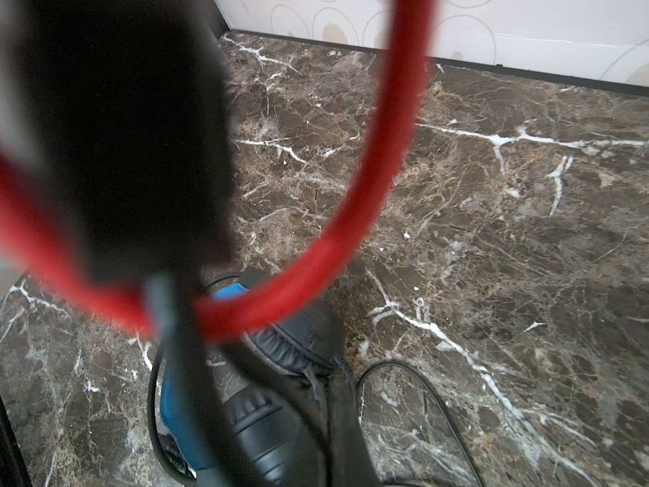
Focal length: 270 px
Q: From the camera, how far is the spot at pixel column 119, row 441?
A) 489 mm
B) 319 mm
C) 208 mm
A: B)
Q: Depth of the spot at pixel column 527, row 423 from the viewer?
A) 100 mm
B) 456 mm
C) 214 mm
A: C)
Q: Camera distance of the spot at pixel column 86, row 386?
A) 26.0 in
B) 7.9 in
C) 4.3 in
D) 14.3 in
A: D)
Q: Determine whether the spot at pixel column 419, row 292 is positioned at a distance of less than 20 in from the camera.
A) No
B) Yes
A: B)
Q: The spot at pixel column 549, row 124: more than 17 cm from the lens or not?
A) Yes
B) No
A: A)
